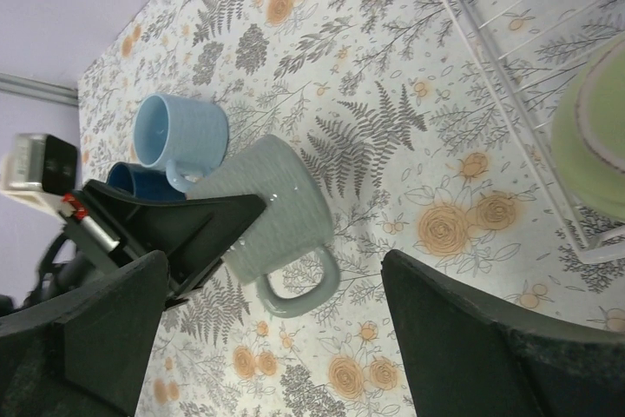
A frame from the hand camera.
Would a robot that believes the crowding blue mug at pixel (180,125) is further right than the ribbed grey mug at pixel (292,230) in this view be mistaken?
Yes.
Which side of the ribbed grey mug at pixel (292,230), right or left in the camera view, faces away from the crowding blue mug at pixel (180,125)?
Right.
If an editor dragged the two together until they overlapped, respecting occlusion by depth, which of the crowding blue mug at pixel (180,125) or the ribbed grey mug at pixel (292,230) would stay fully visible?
The ribbed grey mug.
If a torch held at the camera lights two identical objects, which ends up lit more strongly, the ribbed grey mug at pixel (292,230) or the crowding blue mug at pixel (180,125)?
The ribbed grey mug.
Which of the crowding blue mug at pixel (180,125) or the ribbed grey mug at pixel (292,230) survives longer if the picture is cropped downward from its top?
The ribbed grey mug.
